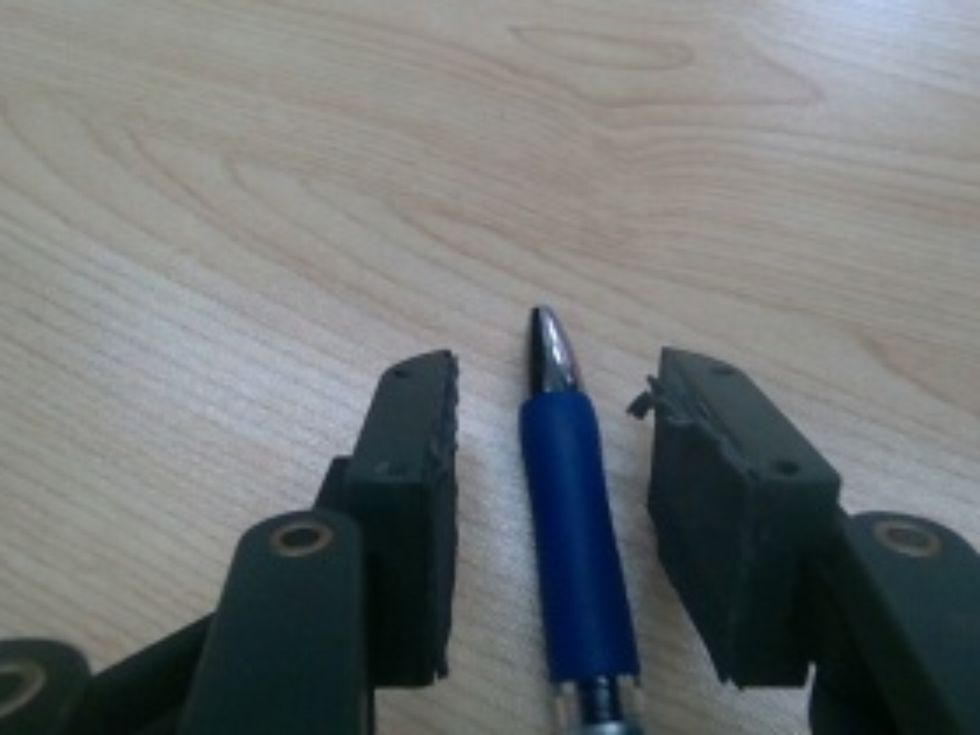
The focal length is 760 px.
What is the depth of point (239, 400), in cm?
12.3
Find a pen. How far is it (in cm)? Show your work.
Position in the image: (582, 593)
Endpoints: (537, 556), (613, 546)
Size in the image = √((613 - 537)² + (556 - 546)²) = 77 px
Physical size ≈ 1.0 cm
Distance from the camera = focal length × physical size / size in the image = 760 × 1.0 / 77 = 9.9 cm
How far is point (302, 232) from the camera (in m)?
0.136
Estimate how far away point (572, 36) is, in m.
0.152
